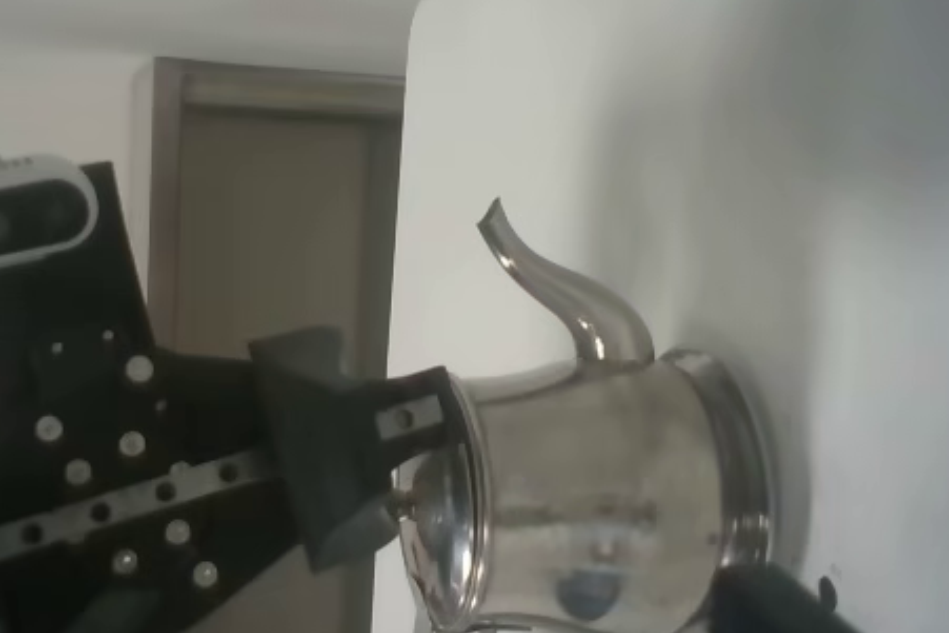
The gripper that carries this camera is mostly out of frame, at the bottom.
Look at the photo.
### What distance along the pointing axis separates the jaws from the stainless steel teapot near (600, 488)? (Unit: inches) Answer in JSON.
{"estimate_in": 7.8}

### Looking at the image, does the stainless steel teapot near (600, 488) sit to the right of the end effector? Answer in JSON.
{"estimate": true}

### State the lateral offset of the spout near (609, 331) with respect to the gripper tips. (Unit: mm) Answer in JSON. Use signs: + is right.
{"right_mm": 73}

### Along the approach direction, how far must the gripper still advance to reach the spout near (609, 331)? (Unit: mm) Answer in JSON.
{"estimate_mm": 262}

